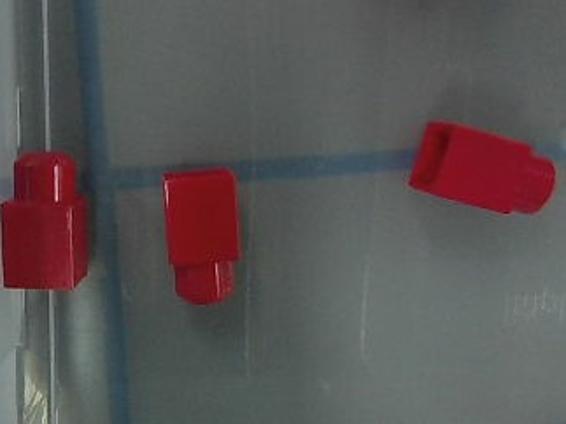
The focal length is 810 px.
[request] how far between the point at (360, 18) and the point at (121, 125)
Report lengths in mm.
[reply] 118 mm
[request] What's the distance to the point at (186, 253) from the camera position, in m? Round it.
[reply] 0.34 m
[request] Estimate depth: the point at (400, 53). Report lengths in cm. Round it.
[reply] 39 cm
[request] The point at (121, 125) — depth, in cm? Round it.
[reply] 37 cm
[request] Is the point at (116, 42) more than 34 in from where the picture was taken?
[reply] Nope
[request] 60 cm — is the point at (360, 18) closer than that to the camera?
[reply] Yep
